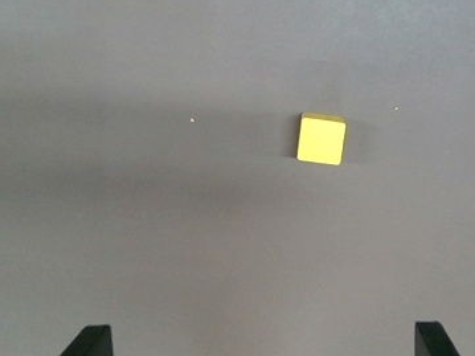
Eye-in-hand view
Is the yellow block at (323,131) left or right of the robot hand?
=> Right.
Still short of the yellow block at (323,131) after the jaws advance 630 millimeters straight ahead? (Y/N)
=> N.
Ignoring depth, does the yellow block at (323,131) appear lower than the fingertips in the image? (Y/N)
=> N.
